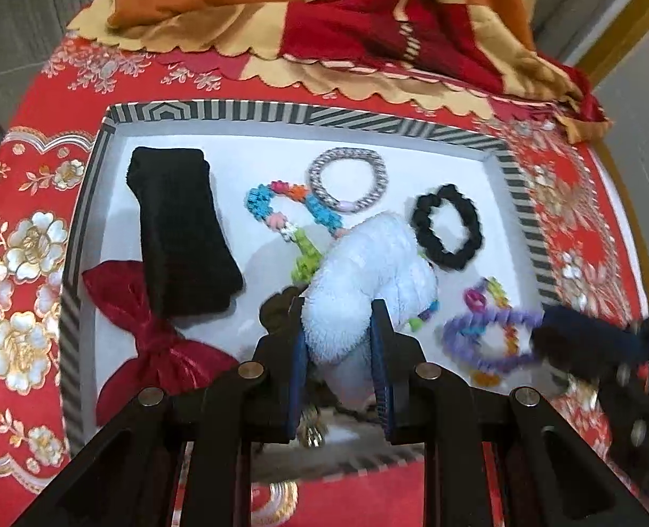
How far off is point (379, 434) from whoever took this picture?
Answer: Its depth is about 18.3 centimeters.
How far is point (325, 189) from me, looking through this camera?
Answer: It's 22.6 centimeters away.
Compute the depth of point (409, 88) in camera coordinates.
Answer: I'd say 29.0 centimeters.
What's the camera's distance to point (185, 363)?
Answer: It's roughly 15.9 centimeters from the lens.
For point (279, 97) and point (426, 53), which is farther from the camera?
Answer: My answer is point (426, 53).
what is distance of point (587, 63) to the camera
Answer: It's 48.0 centimeters away.
